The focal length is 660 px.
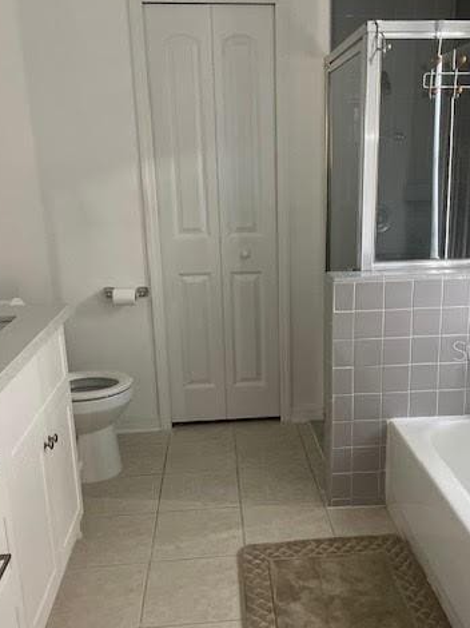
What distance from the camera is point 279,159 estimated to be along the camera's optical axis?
3184 millimetres

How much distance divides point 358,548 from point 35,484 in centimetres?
115

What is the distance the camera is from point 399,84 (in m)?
2.42

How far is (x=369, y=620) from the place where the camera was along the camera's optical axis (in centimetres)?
193

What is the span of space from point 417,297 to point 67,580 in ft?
5.16

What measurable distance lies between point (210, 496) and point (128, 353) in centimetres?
96

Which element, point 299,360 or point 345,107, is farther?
point 299,360

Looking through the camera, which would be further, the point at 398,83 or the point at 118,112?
the point at 118,112

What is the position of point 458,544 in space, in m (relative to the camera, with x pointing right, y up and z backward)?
(0.62, -0.64, -1.78)

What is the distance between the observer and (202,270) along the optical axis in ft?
10.9

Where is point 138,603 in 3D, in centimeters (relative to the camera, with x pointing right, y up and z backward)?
(-31, -93, -209)

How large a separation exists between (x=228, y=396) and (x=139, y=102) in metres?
1.51

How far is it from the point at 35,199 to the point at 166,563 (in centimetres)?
181

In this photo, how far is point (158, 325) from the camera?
3333 mm

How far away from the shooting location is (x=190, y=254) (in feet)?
10.8

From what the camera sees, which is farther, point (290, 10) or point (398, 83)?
point (290, 10)

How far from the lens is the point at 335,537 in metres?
2.38

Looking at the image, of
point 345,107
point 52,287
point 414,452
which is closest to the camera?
point 414,452

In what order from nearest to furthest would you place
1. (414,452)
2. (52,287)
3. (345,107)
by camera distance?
(414,452) < (345,107) < (52,287)

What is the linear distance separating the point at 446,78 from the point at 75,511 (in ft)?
6.80

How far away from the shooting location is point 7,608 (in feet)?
5.18

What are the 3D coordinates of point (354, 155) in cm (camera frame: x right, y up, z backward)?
(47, 62, -264)

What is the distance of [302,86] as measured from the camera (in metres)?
3.12
